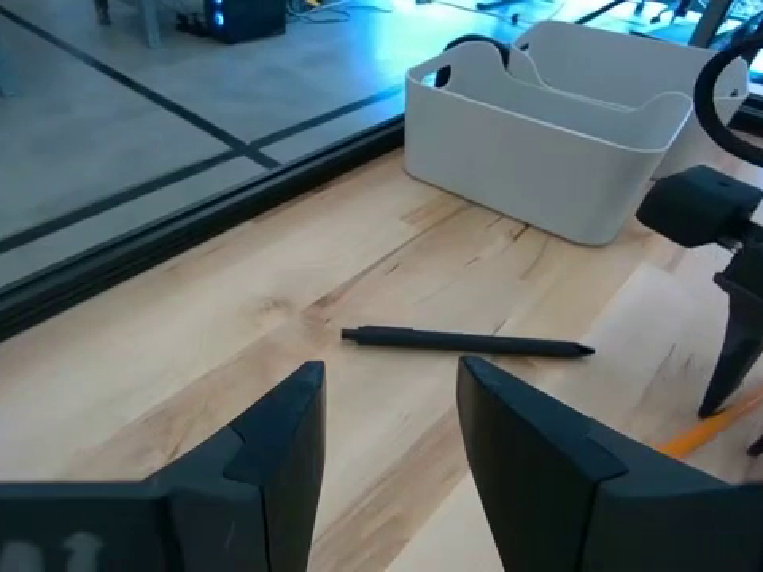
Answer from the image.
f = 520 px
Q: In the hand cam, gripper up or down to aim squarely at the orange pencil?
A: Down
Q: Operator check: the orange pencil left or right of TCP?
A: Right
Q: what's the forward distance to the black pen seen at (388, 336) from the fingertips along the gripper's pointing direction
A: 17.0 cm
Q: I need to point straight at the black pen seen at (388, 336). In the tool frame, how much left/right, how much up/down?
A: 1.6 cm to the right, then 6.9 cm down
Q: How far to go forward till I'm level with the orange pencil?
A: 11.8 cm
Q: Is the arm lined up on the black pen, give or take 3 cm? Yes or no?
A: No
